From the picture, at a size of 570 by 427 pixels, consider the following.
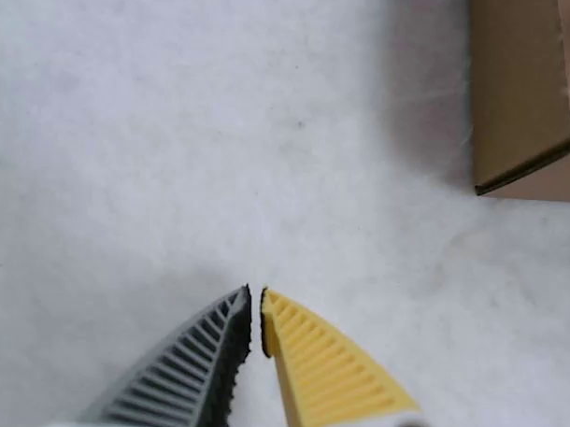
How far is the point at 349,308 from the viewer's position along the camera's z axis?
0.454ft

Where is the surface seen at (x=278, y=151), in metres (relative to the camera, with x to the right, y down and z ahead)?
(-0.002, -0.020, 0.137)

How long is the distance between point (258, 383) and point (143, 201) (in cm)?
6.7

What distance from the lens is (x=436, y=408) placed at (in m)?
0.138

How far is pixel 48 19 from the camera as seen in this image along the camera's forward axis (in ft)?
0.462

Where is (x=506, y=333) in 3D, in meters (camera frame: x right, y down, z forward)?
(0.072, 0.039, 0.142)

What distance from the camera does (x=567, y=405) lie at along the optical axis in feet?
0.464

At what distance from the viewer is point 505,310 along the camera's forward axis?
5.62 inches

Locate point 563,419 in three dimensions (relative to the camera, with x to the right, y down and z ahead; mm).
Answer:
(89, 66, 138)

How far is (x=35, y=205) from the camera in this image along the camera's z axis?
13.5 cm

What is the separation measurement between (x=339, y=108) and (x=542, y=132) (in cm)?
5.7

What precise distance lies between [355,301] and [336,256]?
1.6cm

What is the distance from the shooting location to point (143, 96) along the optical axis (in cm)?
13.9

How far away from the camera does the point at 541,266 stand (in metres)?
0.145

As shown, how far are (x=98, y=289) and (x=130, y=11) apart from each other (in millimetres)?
93

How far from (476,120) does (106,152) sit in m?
0.122

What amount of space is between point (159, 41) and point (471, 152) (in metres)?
0.111

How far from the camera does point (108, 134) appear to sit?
0.138m
